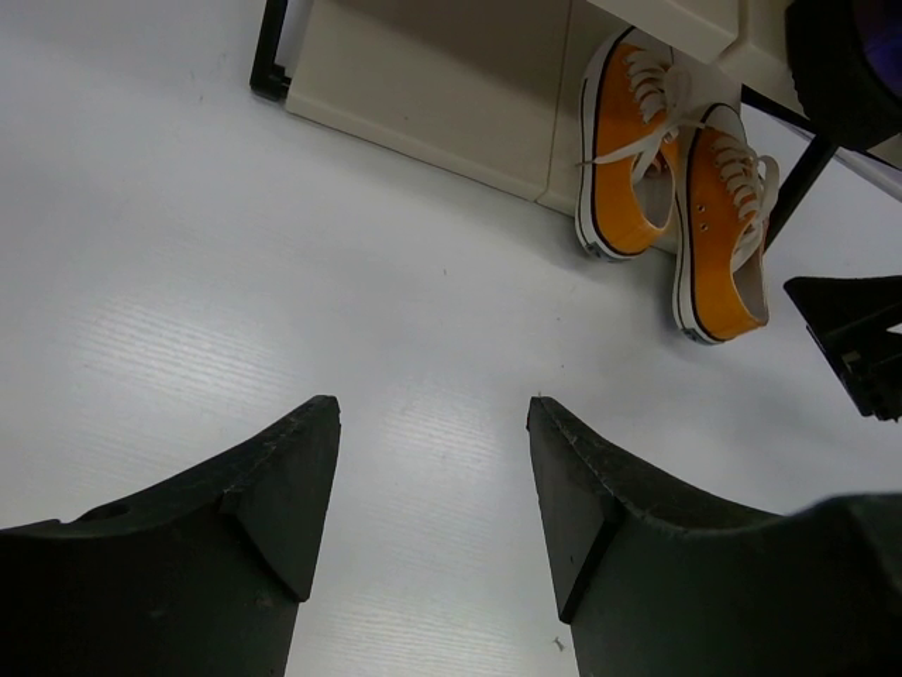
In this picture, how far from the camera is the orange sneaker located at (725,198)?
48.6 cm.
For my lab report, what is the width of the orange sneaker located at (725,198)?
7.2 cm.
